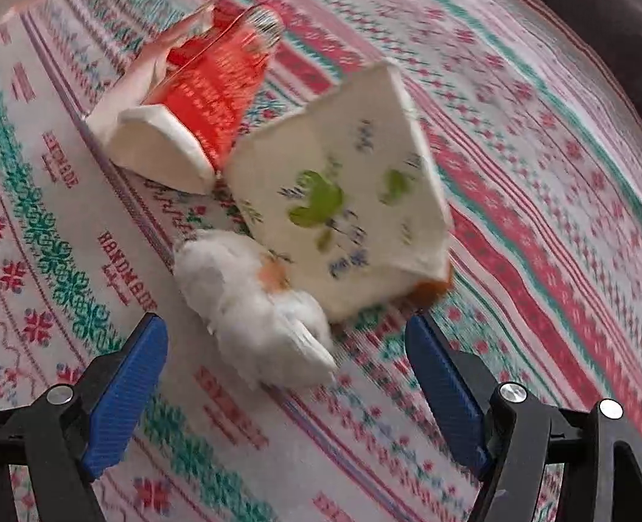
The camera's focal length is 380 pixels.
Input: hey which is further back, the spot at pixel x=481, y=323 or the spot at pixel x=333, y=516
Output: spot at pixel x=481, y=323
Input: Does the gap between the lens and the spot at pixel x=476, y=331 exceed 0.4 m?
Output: nope
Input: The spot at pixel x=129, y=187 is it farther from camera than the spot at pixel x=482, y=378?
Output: yep
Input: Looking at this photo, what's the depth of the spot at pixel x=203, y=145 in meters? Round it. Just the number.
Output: 0.14
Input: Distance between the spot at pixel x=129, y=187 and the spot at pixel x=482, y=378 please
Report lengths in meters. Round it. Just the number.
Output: 0.16
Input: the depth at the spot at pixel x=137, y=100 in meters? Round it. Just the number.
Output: 0.14
